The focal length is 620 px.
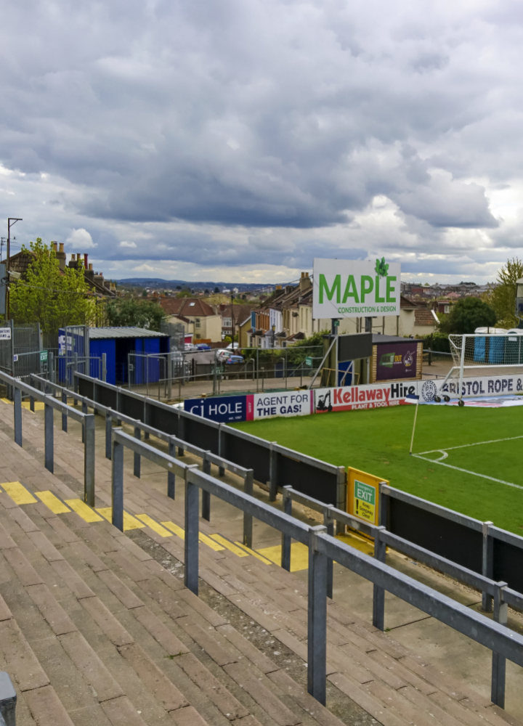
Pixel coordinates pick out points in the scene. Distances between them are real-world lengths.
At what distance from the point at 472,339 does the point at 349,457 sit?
128 feet

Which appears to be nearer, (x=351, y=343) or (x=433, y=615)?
(x=433, y=615)

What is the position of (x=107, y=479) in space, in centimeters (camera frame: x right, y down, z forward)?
(-228, 172, 920)

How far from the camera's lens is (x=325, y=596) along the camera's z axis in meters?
3.60

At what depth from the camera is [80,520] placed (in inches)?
244

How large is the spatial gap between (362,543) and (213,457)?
3147mm

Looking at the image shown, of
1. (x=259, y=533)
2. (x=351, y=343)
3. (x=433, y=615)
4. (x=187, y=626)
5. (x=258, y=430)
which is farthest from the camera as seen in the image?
(x=351, y=343)

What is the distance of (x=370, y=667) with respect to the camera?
4242 millimetres

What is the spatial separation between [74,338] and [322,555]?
2606 cm

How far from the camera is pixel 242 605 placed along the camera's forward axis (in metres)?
4.77

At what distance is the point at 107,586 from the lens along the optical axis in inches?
189

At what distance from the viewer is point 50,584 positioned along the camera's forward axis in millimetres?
4750

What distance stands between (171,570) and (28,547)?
4.23ft

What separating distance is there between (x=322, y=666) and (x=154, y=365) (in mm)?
29052

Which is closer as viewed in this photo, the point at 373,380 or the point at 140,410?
the point at 140,410

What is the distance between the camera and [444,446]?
2062 centimetres

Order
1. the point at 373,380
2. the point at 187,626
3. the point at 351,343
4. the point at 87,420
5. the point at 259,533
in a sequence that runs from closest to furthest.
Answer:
the point at 187,626, the point at 87,420, the point at 259,533, the point at 351,343, the point at 373,380

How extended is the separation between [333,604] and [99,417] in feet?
58.0

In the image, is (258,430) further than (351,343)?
No

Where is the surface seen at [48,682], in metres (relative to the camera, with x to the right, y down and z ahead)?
(-1.19, 1.79, 3.49)

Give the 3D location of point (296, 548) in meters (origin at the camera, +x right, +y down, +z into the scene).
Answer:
(0.61, 3.20, 10.75)

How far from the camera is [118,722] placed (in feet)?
10.6

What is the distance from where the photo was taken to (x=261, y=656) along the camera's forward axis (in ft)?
13.1
